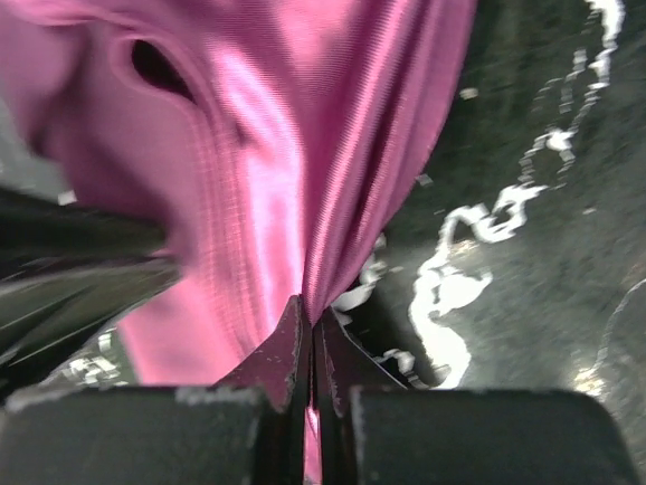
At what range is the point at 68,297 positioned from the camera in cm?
14.8

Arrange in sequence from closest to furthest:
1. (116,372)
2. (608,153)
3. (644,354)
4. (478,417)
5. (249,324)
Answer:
(478,417) < (608,153) < (644,354) < (249,324) < (116,372)

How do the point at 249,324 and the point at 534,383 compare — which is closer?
the point at 534,383

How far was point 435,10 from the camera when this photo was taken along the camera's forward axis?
0.12 m

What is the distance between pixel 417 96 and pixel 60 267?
124 mm

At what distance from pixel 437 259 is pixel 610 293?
55mm

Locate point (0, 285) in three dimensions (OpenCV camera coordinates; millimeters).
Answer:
(-94, 12, 124)

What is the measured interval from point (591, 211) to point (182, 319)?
0.578 ft

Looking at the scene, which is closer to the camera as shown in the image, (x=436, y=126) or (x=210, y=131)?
(x=436, y=126)

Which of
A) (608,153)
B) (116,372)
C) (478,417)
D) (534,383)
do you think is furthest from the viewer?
(116,372)

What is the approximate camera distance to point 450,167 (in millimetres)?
138

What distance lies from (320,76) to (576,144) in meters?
0.08

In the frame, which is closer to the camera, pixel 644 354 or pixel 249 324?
pixel 644 354

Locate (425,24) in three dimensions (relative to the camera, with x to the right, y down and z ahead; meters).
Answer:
(0.027, -0.059, 0.118)

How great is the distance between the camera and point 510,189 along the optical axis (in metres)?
0.14

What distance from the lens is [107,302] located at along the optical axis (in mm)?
162

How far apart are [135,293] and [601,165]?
0.533 feet

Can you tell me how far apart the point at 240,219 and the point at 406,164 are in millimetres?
69

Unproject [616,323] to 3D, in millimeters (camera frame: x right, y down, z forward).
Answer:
(97, 27, 144)

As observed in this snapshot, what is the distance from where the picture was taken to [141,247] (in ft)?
0.61

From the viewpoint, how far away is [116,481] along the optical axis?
29mm

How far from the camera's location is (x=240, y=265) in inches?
7.16

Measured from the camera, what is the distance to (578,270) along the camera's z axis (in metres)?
0.14
